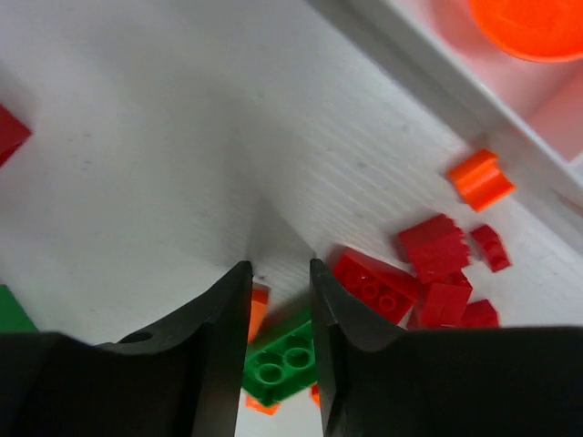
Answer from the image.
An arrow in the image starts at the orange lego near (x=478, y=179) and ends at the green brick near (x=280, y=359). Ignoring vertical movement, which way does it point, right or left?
Left.

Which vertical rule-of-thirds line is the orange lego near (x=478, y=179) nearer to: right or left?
Right.

